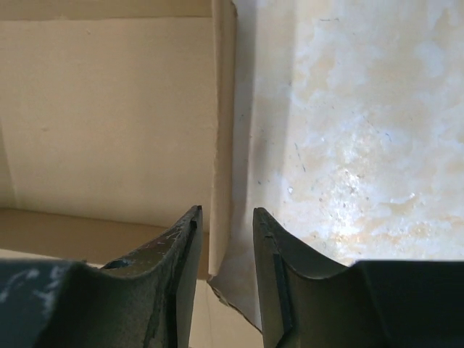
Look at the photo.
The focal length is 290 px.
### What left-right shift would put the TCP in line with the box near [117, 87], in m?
left: 0.092

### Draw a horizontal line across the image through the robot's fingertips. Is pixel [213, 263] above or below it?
below

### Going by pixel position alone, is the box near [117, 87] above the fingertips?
yes

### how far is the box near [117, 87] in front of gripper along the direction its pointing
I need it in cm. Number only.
12.9

